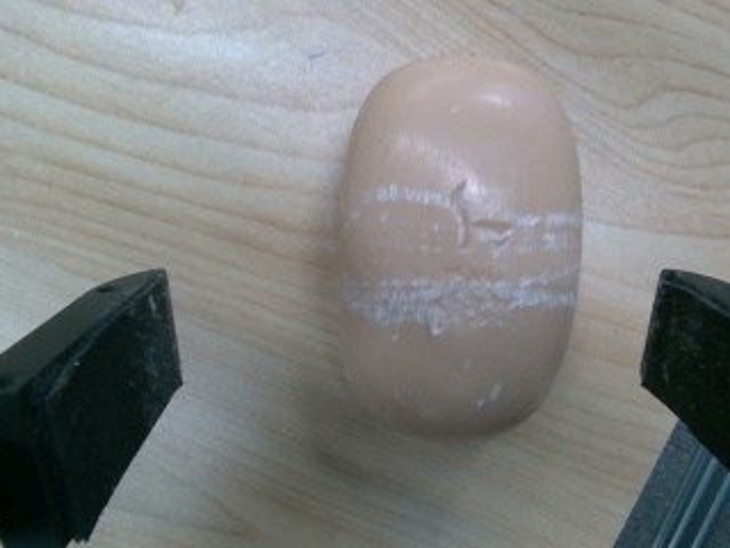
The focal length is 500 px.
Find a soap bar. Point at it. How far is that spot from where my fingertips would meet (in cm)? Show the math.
Where the fingertips would meet: pixel (421, 302), depth ≈ 11.2 cm
Soap bar: pixel (459, 263), depth ≈ 10.7 cm
Forward = object depth - fingertip depth = 10.7 - 11.2 = -0.5 cm
Right of the fingertips ≈ 0.8 cm
Down from the fingertips ≈ -0.9 cm
Total distance = √(forward² + right² + down²) = √((-0.5)² + 0.8² + (-0.9)²) = 1.3 cm
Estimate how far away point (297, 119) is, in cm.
12.7
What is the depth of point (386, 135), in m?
0.11
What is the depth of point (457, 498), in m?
0.14
